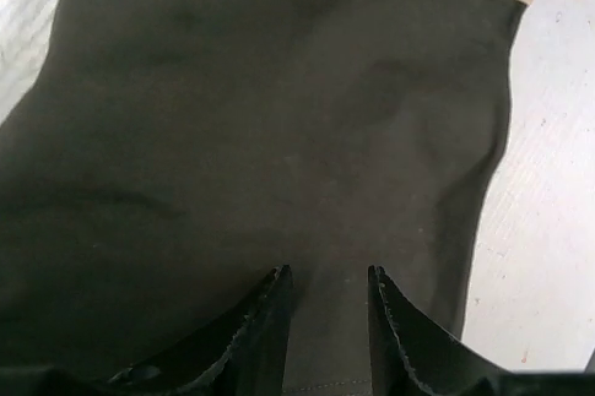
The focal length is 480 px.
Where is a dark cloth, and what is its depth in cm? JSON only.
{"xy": [269, 90], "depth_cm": 15.8}
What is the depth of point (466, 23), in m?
0.194
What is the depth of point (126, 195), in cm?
13.7
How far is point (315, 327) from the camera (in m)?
0.180
